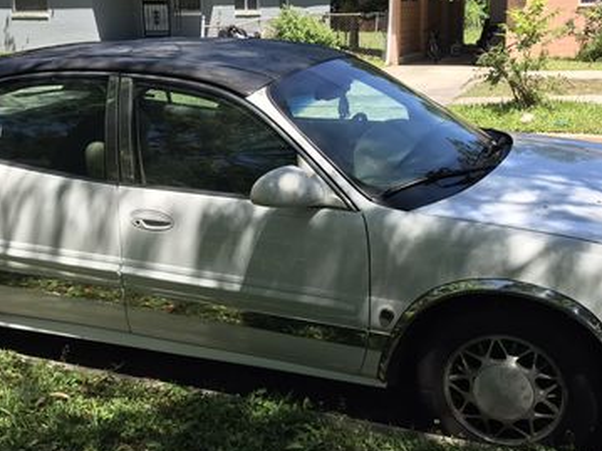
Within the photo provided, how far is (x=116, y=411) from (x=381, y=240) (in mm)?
1289

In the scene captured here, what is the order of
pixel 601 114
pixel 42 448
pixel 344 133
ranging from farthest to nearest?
pixel 601 114 → pixel 344 133 → pixel 42 448

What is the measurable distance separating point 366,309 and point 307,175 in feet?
1.92

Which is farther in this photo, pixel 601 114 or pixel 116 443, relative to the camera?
pixel 601 114

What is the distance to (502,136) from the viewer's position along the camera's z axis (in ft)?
15.4

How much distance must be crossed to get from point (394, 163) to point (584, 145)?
4.42 ft

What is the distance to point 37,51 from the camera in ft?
14.9

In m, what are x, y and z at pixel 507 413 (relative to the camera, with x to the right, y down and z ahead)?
(0.79, 0.72, 3.38)

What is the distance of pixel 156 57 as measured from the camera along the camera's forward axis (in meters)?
4.05

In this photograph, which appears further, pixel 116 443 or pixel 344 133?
pixel 344 133

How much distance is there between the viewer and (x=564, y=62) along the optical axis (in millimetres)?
21494

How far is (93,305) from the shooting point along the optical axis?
4.06 metres

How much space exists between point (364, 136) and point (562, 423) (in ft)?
4.93

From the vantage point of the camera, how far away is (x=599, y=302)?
3124 mm

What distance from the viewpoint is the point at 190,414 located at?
3.56 metres

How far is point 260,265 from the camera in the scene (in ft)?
11.9

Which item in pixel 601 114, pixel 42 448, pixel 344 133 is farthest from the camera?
pixel 601 114

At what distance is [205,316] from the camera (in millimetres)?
3803

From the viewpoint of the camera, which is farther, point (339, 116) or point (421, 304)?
point (339, 116)

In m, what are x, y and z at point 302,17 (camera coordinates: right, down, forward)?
(0.04, -5.31, 22.47)

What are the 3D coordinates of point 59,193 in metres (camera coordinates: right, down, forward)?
(-1.12, -0.15, 4.06)

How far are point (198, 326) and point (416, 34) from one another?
2282cm

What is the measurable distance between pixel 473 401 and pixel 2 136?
8.38ft
